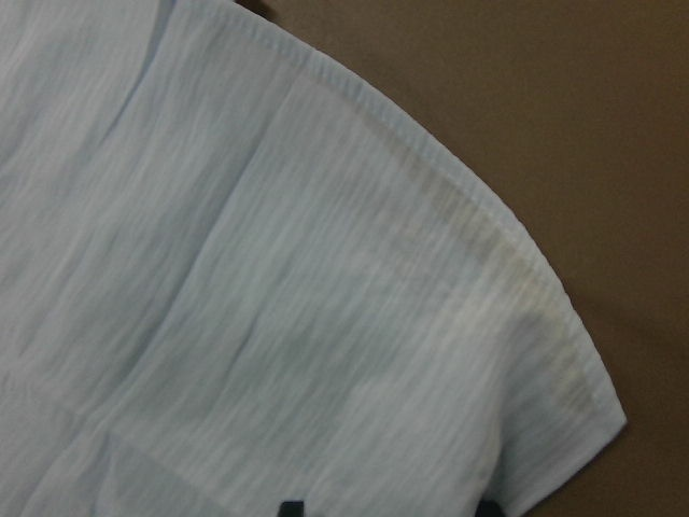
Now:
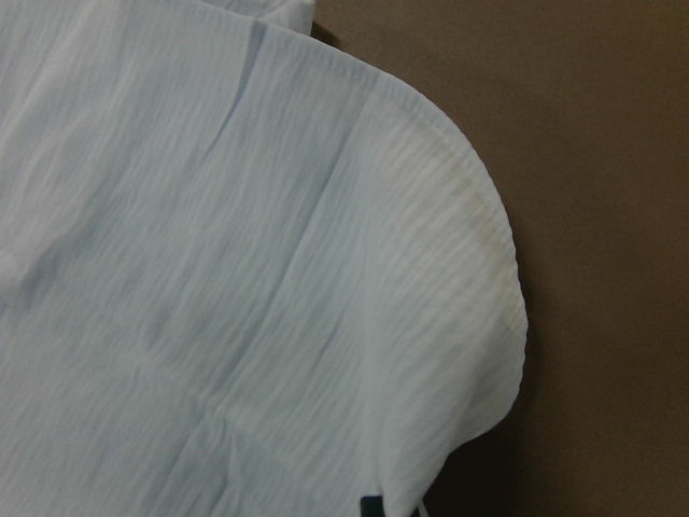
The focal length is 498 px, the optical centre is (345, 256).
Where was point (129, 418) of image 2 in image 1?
out of view
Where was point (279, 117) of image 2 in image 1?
[192, 92]
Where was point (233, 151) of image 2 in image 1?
[138, 128]
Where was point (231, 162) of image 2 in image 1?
[136, 141]
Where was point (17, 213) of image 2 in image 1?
out of view
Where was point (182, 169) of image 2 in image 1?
[79, 148]
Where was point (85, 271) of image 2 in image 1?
out of view
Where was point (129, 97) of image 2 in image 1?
[28, 64]
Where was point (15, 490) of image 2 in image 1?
out of view
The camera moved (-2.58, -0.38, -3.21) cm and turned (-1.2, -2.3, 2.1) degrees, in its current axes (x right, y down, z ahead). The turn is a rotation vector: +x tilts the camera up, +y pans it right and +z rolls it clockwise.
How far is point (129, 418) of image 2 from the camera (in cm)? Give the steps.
Match in image 1: out of view, so can't triangulate
Depth ~ 24.5 cm
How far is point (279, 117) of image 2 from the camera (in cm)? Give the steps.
Match in image 1: (192, 92)
Lens distortion: small
Without the rotation = (192, 92) rotated by (1.2, 2.3, -2.1) degrees = (207, 88)
Shift in x = 207 - 279 = -72 px
Pixels from centre = 207 - 345 = -138 px
Depth = (focal length * move right - pixels from centre * move ahead) / shift = (498 * (-2.58) - (-138) * (-3.21)) / (-72) = (-1284.84 - 442.98) / (-72) = -1727.82 / (-72) = 24.0 cm
